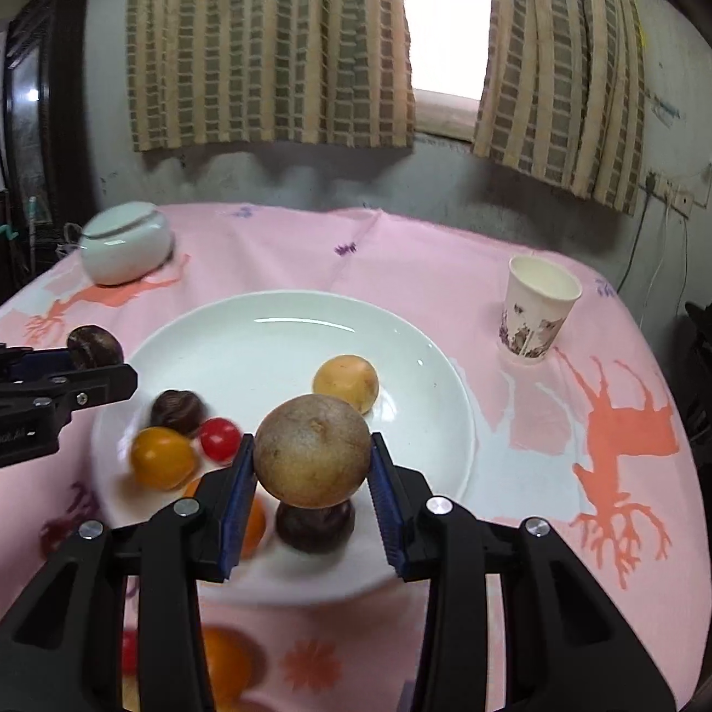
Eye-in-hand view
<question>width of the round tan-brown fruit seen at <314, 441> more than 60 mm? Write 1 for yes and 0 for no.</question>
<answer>0</answer>
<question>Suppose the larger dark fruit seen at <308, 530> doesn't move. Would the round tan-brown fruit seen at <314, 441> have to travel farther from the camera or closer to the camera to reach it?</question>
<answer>Farther.</answer>
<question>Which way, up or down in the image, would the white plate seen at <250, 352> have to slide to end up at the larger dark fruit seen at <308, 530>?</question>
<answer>Down.</answer>
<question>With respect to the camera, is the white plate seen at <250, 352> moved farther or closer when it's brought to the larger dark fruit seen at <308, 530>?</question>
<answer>Closer.</answer>
